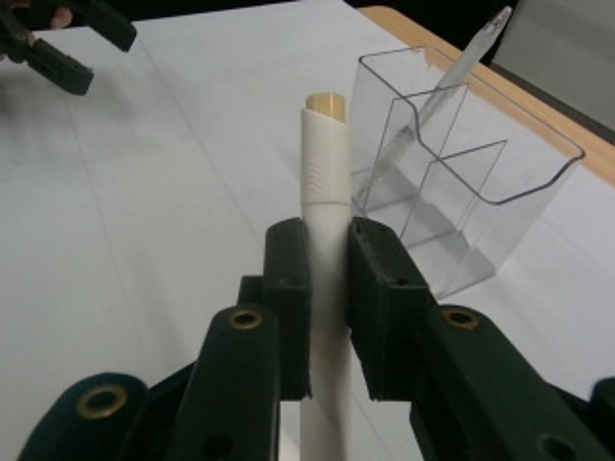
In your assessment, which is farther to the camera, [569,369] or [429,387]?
[569,369]

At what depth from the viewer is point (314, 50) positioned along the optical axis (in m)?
0.48

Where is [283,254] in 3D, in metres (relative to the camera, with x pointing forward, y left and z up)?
(0.086, 0.005, -0.005)

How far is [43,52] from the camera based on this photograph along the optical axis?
0.28 metres

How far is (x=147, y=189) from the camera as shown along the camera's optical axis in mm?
310

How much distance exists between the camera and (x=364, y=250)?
8.8 cm

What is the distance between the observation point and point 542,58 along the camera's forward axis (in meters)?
1.67

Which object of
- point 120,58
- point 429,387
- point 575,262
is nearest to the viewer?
point 429,387

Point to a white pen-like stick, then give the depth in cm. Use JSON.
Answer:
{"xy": [325, 181], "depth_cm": 9.7}

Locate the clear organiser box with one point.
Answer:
[498, 164]

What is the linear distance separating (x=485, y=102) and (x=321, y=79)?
0.731 ft

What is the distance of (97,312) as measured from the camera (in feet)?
0.78

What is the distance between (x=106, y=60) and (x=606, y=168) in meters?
0.52

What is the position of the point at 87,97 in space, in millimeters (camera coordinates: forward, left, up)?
(380, 206, 125)

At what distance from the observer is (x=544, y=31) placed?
1.62 m

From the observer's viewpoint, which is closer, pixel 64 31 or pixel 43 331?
pixel 43 331

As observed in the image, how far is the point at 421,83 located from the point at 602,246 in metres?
0.18

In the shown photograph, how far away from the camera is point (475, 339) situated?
66 mm

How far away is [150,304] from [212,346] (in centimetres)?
20.2
